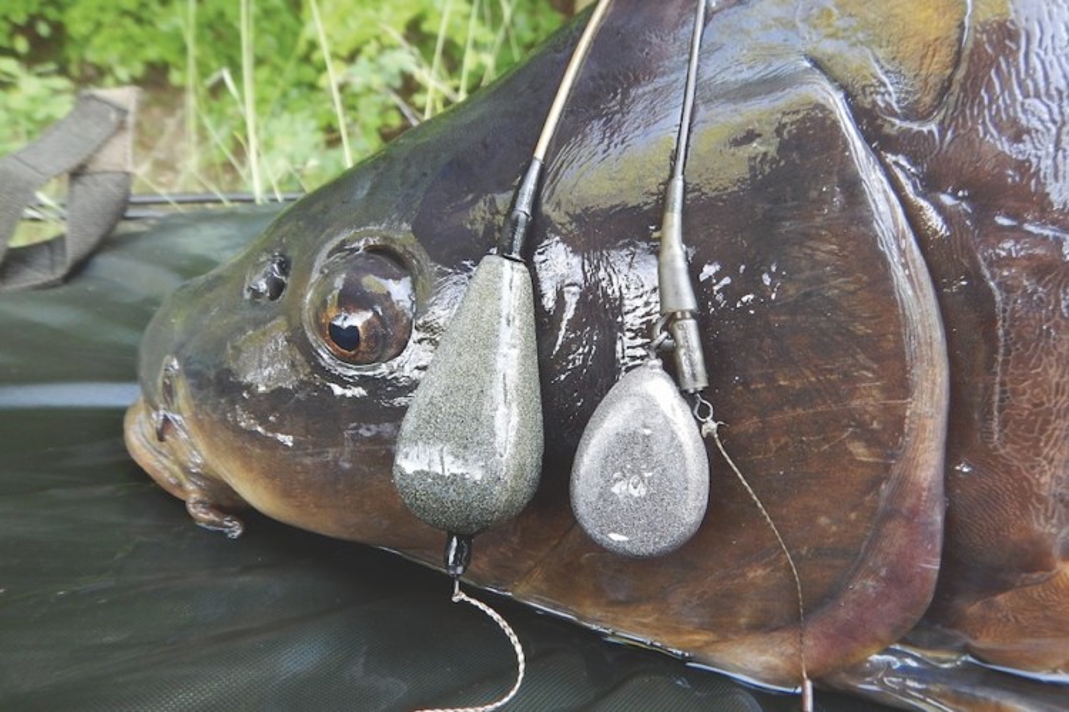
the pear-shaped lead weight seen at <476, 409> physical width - 29 millimeters
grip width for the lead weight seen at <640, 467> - 30 millimeters
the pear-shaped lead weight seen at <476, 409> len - 62 millimeters
